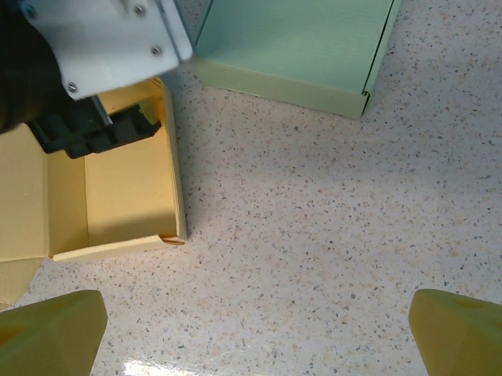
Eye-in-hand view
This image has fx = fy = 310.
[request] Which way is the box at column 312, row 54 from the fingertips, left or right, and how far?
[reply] 4.3cm right
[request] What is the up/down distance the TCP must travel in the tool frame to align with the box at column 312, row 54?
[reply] 6.3cm up
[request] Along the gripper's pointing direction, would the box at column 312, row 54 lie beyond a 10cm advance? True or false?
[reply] true
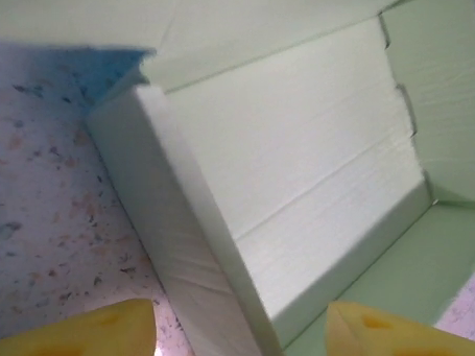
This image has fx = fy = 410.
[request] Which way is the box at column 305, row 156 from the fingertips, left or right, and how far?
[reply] 2.5cm right
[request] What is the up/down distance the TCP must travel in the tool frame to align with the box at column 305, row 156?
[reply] 0.6cm up
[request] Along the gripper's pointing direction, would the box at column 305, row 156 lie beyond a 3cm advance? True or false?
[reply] true
